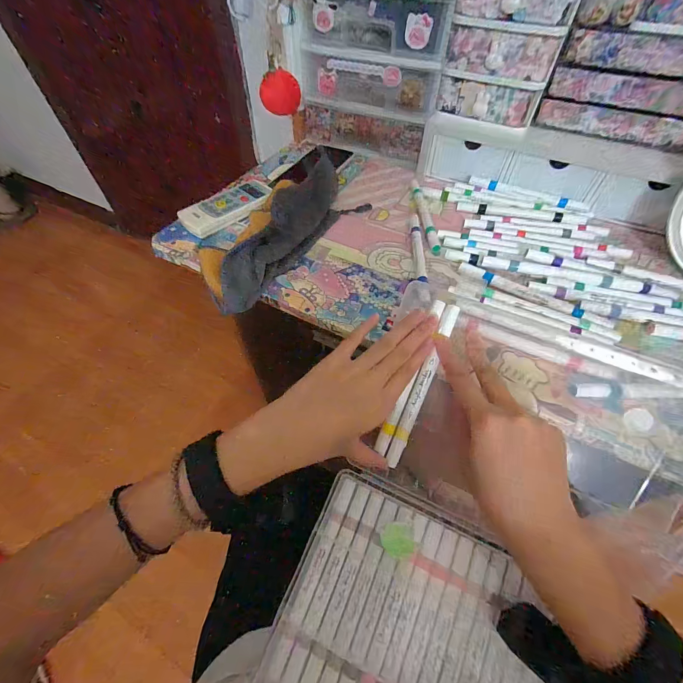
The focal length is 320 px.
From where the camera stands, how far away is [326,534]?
0.302m

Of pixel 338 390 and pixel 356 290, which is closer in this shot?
pixel 338 390

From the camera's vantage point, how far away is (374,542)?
0.298 m

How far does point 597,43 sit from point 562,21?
0.057m

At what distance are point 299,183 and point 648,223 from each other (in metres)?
0.471

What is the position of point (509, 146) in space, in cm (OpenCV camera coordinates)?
(23.5, -27.3, 45.2)

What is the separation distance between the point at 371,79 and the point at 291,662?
709 millimetres

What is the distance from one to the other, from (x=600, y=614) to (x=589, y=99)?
54.7cm

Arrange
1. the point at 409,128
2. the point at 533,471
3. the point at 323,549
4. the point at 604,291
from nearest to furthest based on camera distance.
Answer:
the point at 533,471 < the point at 323,549 < the point at 604,291 < the point at 409,128

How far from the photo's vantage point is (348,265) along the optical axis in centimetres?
40.0

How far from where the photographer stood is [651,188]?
41.0cm

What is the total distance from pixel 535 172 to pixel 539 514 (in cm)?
45.3

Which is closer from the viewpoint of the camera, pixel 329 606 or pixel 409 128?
pixel 329 606

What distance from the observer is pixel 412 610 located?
27.6 cm

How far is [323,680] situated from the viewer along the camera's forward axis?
0.266m

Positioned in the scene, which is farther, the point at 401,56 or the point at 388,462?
the point at 401,56

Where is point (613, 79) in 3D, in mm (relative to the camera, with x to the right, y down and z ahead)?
(332, -319, 395)

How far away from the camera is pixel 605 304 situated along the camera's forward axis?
13.57 inches

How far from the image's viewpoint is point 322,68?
0.509 meters

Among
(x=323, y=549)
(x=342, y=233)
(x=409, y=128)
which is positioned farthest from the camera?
(x=409, y=128)

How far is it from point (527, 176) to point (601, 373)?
0.313m

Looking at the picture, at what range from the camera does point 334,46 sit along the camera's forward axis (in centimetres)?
48.6

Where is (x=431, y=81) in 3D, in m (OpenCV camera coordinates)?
(0.128, -0.368, 0.458)
